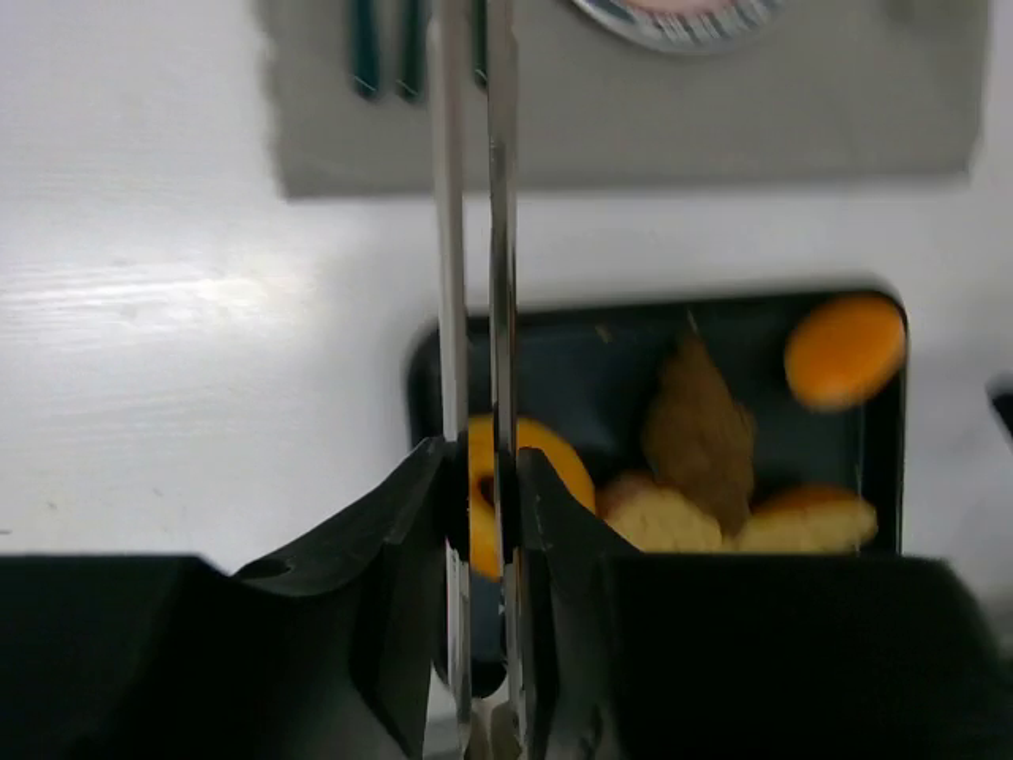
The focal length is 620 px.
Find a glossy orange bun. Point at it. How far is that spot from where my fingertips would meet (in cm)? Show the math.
Where the fingertips would meet: at (481, 455), depth: about 14.9 cm
Glossy orange bun: at (846, 349), depth: about 38.0 cm
Forward = object depth - fingertip depth = 38.0 - 14.9 = 23.1 cm
Right of the fingertips: about 21.5 cm
Down from the fingertips: about -3.9 cm
Distance = sqrt(forward^2 + right^2 + down^2) = sqrt(23.1^2 + 21.5^2 + (-3.9)^2) = 31.8 cm
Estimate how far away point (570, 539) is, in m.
0.088
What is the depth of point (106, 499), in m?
0.329
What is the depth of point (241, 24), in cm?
31.0
